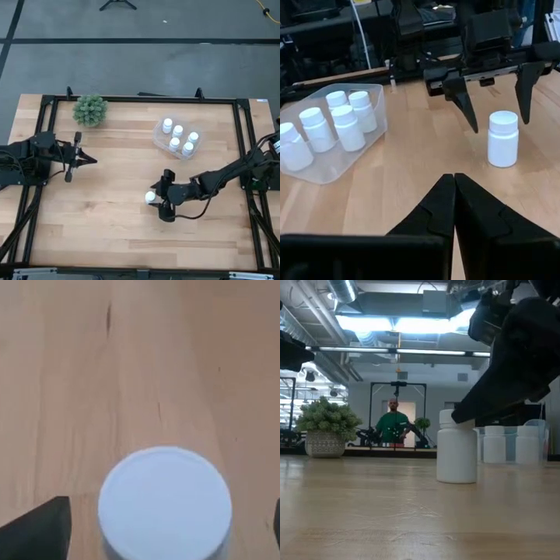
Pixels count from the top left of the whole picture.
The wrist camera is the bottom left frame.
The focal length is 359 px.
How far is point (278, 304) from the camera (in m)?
0.228
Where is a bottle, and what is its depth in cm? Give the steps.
Location: (165, 526)
Endpoints: (100, 529), (229, 529)
Apparent size = 229 - 100 = 129 px
Physical size ≈ 3.3 cm
Depth = focal length · physical size / apparent size = 359 · 3.3 / 129 = 9.2 cm
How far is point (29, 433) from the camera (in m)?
0.192
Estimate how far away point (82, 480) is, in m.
0.176
